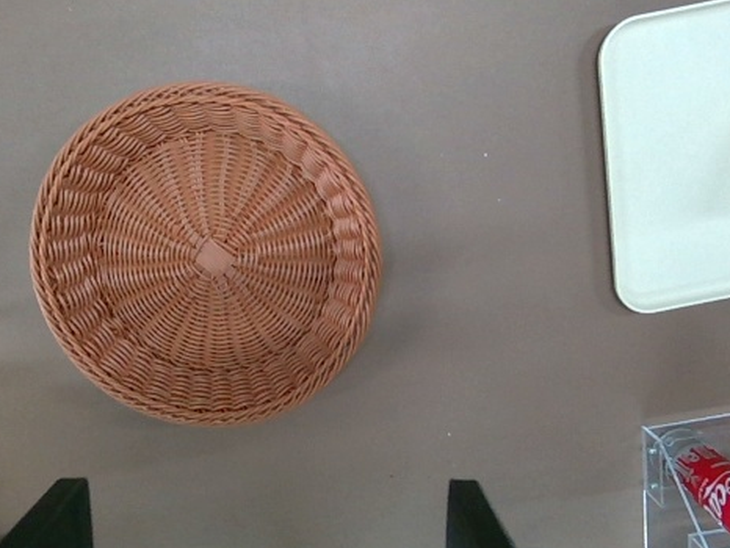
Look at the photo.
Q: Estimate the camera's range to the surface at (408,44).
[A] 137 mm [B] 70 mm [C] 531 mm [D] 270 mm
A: C
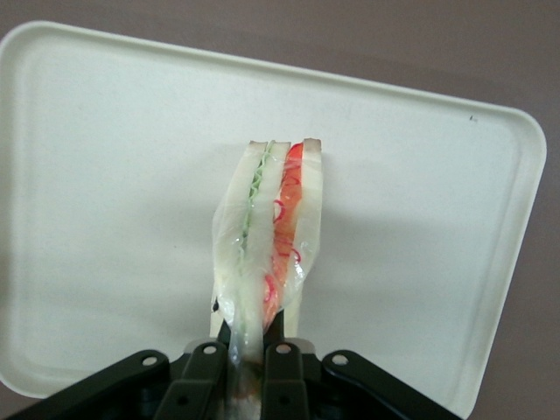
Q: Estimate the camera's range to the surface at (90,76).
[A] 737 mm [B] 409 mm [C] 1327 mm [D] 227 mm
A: D
